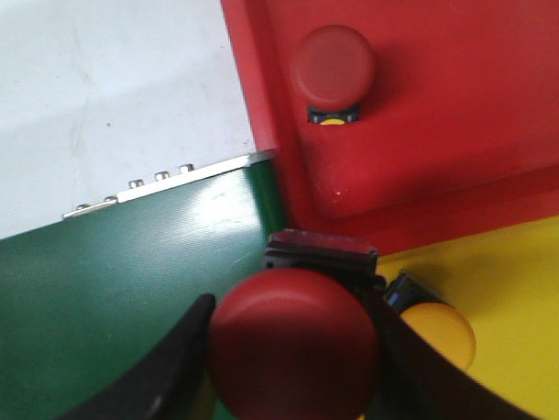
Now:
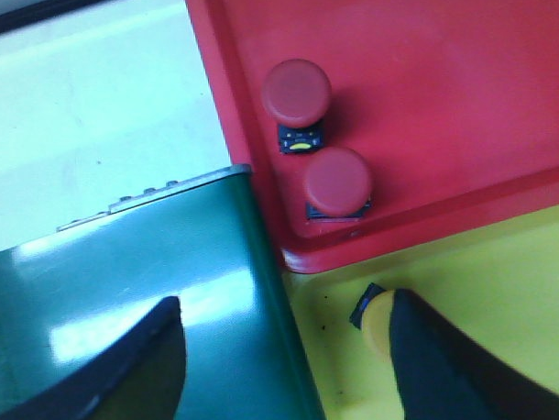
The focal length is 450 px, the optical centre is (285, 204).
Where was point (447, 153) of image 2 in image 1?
[501, 128]
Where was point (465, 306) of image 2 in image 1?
[502, 298]
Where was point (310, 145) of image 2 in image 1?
[344, 121]
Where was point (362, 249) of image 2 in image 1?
[395, 240]
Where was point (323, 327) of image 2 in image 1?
hidden
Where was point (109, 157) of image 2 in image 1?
[120, 118]
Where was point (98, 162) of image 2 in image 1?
[108, 124]
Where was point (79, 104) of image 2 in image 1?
[84, 56]
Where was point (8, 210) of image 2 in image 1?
[17, 173]
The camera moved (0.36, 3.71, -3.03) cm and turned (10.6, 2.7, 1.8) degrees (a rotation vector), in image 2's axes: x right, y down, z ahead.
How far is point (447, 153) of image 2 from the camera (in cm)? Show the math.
In image 1: (501, 128)
Lens distortion: small
Without the rotation = (501, 128) rotated by (-10.6, -2.7, -1.8) degrees = (471, 207)
Disparity in y = 207 - 153 = 54 px
Pixels from centre = 207 - 204 = 3 px
Depth = (focal length · move down - pixels from centre · move ahead) / disparity = (450 · 3.71 - 3 · (-3.03)) / 54 = (1669.5 - (-9.09)) / 54 = 1678.59 / 54 = 31.1 cm
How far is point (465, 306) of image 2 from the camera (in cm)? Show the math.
In image 1: (502, 298)
Lens distortion: small
Without the rotation = (502, 298) rotated by (-10.6, -2.7, -1.8) degrees = (492, 379)
Disparity in y = 379 - 306 = 73 px
Pixels from centre = 379 - 204 = 175 px
Depth = (focal length · move down - pixels from centre · move ahead) / disparity = (450 · 3.71 - 175 · (-3.03)) / 73 = (1669.5 - (-530.25)) / 73 = 2199.75 / 73 = 30.1 cm
